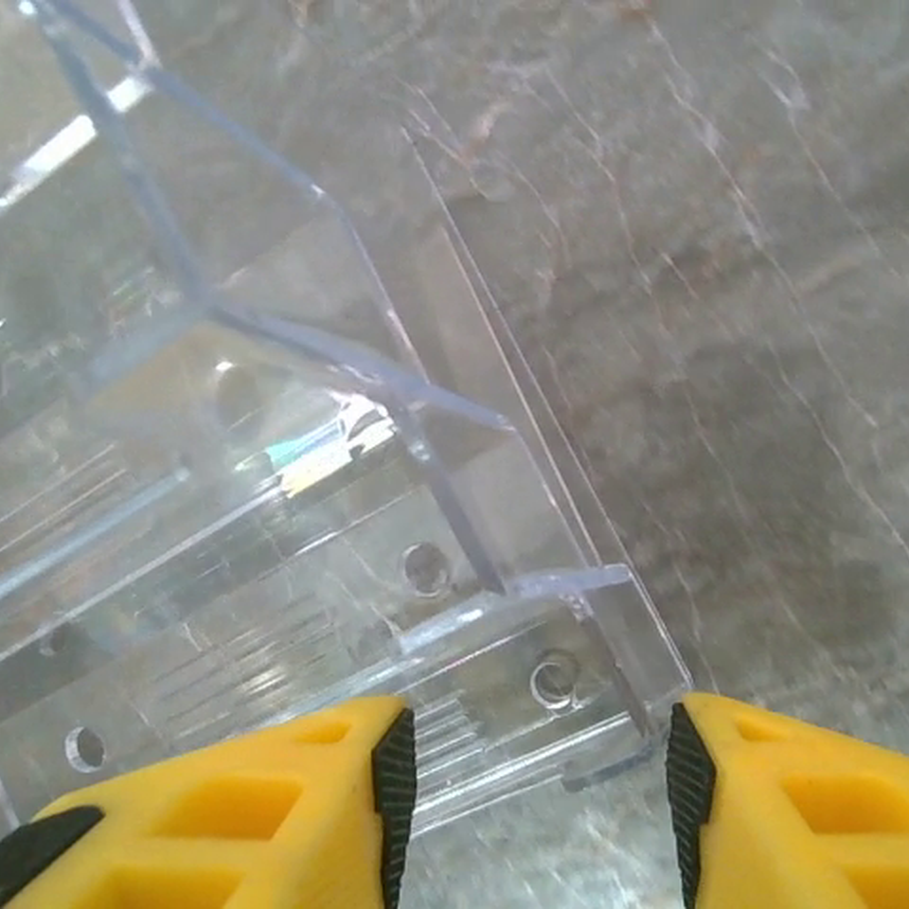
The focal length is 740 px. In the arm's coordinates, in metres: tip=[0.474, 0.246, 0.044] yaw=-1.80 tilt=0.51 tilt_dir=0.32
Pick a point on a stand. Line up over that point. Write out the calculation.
Stand: at (493, 644)
Going straight down, the gripper lands at: (580, 672)
Error right in the image ≈ -0.014 m
Error up in the image ≈ 0.003 m
Image right, in the arm's axes = (cos(yaw), sin(yaw)) = (cos(-1.80), sin(-1.80)) = (-0.227, -0.974)
Image up, in the arm's axes = (-sin(yaw), cos(yaw)) = (0.974, -0.227)
Move = error right × image right + error up × image up = -0.014 × (-0.227, -0.974) + 0.003 × (0.974, -0.227) = (0.006, 0.013) m
Goal = tip + move = (0.474, 0.246) + (0.006, 0.013) = (0.480, 0.259) m
Distance to move = √(0.006² + 0.013²) = 0.014 m
Lined up before moving (within 0.02 m)? 0.014 < 0.02, so yes
